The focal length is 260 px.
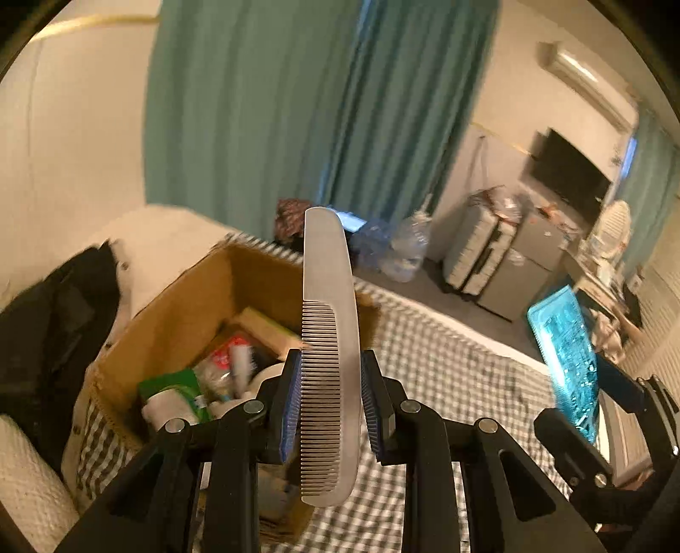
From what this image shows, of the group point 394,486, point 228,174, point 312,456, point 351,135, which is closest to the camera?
point 312,456

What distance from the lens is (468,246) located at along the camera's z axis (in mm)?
1506

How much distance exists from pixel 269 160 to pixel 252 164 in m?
0.130

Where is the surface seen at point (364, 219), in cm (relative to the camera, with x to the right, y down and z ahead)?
(29.3, -61.0, 217.0)

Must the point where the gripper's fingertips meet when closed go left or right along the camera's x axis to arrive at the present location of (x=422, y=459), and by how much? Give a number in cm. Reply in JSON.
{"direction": "right", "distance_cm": 2.3}

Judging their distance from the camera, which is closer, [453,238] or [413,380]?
[413,380]

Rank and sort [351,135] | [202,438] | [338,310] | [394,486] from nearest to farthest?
[202,438] → [338,310] → [394,486] → [351,135]

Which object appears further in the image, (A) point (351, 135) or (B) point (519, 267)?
(A) point (351, 135)

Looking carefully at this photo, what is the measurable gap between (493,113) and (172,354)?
2139 millimetres

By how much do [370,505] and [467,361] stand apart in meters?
0.334

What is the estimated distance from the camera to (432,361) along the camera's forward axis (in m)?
0.454

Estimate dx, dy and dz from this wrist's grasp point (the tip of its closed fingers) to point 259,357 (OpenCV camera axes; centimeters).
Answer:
(-8.7, 4.6, 17.6)

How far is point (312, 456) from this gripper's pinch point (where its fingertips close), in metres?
0.051

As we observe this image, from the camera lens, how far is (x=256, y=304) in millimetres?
413

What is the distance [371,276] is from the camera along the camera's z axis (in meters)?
1.664

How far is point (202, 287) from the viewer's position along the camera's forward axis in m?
0.303

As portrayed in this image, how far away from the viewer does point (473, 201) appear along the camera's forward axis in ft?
5.216

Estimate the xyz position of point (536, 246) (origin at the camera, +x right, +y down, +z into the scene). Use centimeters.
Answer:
(135.4, -29.0, 130.4)

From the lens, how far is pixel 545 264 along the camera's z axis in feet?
4.387

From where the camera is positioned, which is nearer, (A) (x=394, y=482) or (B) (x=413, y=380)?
(A) (x=394, y=482)

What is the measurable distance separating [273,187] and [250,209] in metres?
0.202

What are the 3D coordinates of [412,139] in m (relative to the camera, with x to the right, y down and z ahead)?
(0.613, -1.139, 1.665)

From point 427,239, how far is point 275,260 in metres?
1.392

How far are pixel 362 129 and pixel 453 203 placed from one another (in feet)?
2.954

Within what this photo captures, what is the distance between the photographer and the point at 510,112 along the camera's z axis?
1.197m

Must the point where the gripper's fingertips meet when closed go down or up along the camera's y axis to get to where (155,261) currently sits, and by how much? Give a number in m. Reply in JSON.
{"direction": "up", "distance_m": 0.098}

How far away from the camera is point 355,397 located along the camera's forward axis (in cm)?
10.3
